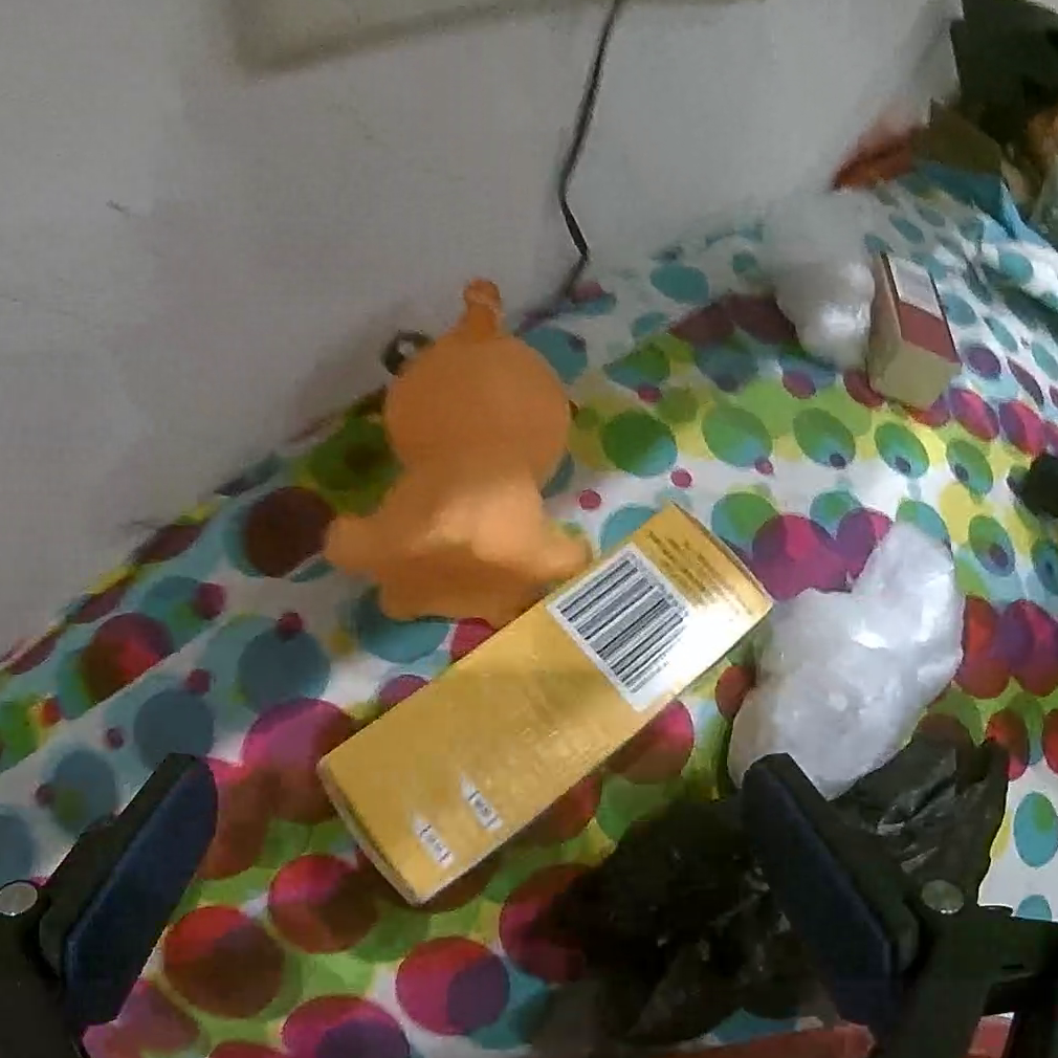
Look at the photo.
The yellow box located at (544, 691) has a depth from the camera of 10.9 cm.
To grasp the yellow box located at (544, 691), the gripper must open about 3.0 cm.
